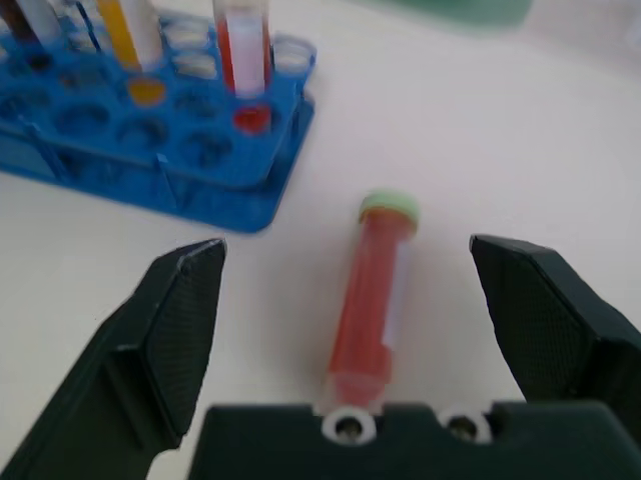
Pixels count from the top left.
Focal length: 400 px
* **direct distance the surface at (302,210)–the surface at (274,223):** 2.0 centimeters.
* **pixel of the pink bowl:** Pink bowl not found.
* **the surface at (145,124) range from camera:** 22.2 centimeters.
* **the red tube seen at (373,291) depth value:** 18.8 centimeters.
